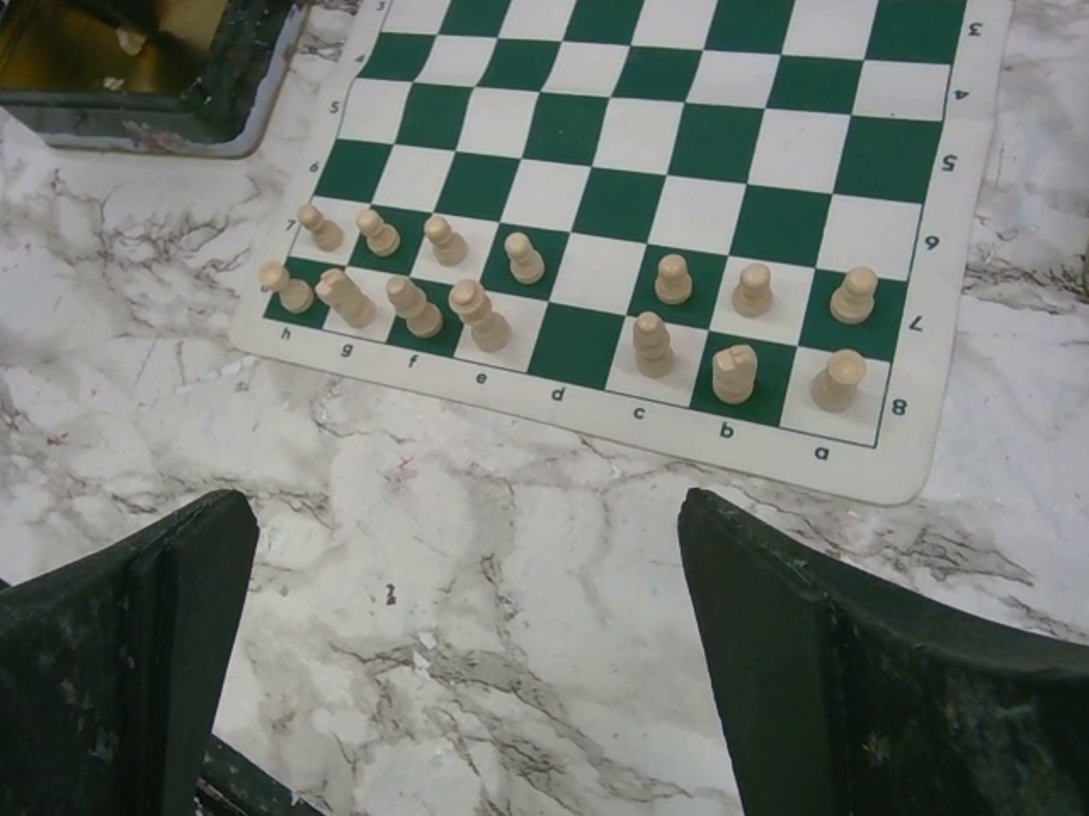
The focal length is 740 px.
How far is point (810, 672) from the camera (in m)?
0.088
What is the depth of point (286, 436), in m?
0.366
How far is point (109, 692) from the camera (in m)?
0.095
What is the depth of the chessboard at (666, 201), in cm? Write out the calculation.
Actual size ≈ 32.8 cm
Opposite edges: (313, 137), (964, 256)
Apparent size = √((964 - 313)² + (256 - 137)²) = 662 px
Depth = focal length · actual size / apparent size = 740 · 32.8 / 662 = 36.7 cm
